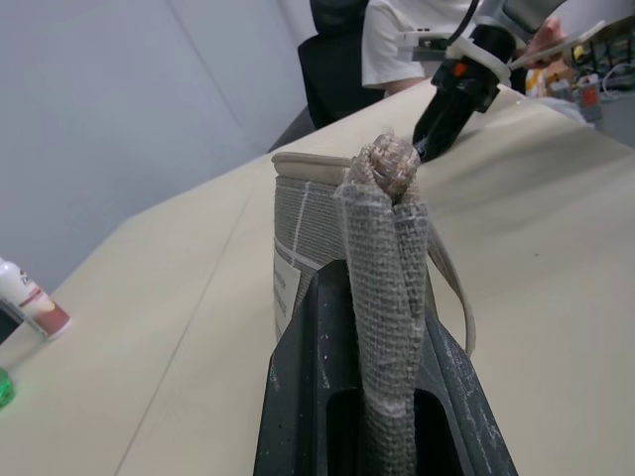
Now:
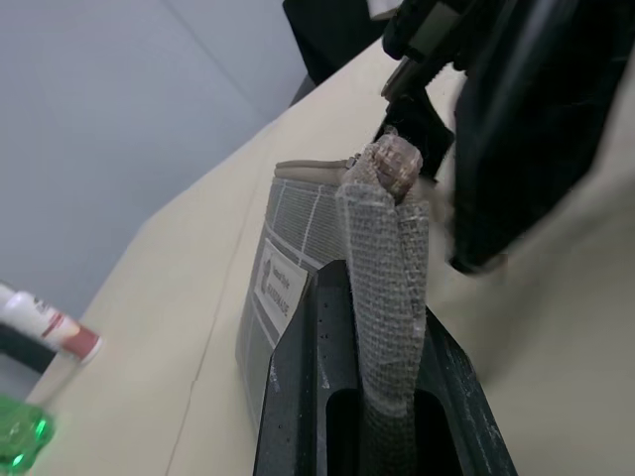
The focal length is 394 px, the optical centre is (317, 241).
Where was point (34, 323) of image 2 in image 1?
[15, 293]
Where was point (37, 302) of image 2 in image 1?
[22, 274]
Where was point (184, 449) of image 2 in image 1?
[154, 411]
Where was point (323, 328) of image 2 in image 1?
on the gripper
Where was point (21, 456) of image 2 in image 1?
out of view
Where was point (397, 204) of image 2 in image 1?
on the gripper
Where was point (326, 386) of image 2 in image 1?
on the gripper
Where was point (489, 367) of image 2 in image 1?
hidden
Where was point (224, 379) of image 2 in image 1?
[198, 360]
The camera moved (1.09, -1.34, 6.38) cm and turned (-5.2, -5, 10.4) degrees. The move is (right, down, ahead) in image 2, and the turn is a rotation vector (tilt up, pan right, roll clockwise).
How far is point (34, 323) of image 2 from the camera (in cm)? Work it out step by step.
Same point in image 1: (15, 293)
Lens distortion: small
With the camera's turn undone = (15, 293) rotated by (5.2, 5, -10.4) degrees = (79, 302)
Parallax in x = 79 - 34 = 45 px
Pixels from centre = 79 - 317 = -238 px
Depth = (focal length × move right - pixels from centre × move ahead) / parallax = (394 × 1.09 - (-238) × 6.38) / 45 = (429.46 - (-1518.44)) / 45 = 1947.9 / 45 = 43.3 cm
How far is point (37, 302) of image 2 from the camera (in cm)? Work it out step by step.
Same point in image 1: (22, 274)
Lens distortion: small
With the camera's turn undone = (22, 274) rotated by (5.2, 5, -10.4) degrees = (81, 284)
Parallax in x = 81 - 37 = 44 px
Pixels from centre = 81 - 317 = -236 px
Depth = (focal length × move right - pixels from centre × move ahead) / parallax = (394 × 1.09 - (-236) × 6.38) / 44 = (429.46 - (-1505.68)) / 44 = 1935.14 / 44 = 44.0 cm
